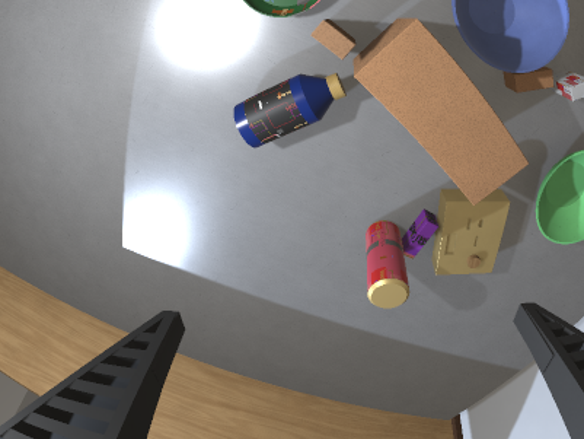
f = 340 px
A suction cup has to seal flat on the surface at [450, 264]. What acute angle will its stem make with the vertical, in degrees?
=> 0 deg
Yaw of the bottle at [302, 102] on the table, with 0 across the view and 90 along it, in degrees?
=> 27 deg
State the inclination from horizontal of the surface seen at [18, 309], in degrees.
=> 90 deg
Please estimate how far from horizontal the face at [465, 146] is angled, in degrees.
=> 0 deg
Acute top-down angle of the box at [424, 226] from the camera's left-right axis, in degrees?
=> 68 deg
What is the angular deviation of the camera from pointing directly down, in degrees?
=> 35 deg
